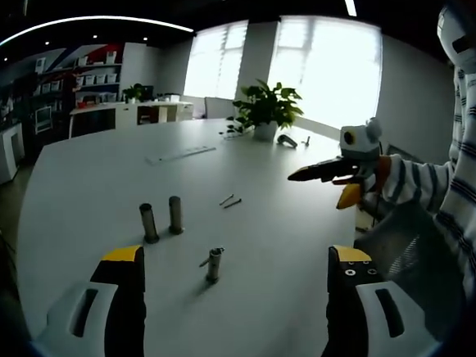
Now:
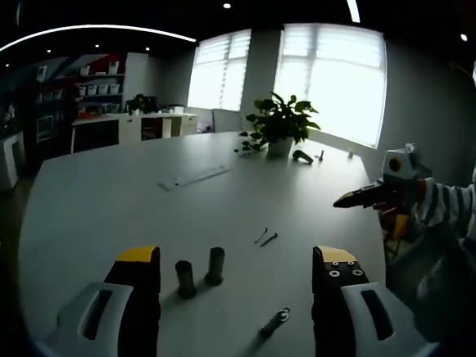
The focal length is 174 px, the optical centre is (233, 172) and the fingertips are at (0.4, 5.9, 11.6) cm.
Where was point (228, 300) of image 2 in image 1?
[185, 247]
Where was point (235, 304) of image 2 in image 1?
[190, 251]
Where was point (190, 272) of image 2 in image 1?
[151, 213]
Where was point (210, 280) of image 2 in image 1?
[172, 230]
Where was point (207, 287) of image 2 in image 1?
[169, 235]
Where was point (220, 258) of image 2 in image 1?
[177, 206]
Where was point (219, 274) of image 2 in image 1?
[179, 224]
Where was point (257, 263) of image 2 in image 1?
[218, 220]
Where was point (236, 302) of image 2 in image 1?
[191, 249]
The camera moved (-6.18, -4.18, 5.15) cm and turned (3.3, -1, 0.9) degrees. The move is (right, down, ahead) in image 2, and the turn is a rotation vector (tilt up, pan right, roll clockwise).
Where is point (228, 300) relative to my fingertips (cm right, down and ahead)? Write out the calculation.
Same point in image 1: (185, 247)
Lens distortion: too large to triangulate
Depth by eye ≈ 19.0 cm
Right of the camera ≈ -0.6 cm
Down from the camera ≈ 17.5 cm
Offset = (right, down, depth) - fingertips = (-0.6, 17.5, 19.0) - (0.4, 5.9, 11.6) = (-1.0, 11.6, 7.4) cm
Between the fingers? no
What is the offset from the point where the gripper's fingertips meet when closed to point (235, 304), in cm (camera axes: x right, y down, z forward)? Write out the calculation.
Same point in image 1: (190, 251)
Lens distortion: too large to triangulate
Depth by eye ≈ 18.6 cm
Right of the camera ≈ 0.3 cm
Down from the camera ≈ 17.8 cm
Offset = (right, down, depth) - fingertips = (0.3, 17.8, 18.6) - (0.4, 5.9, 11.6) = (-0.1, 11.9, 7.0) cm
Between the fingers? no
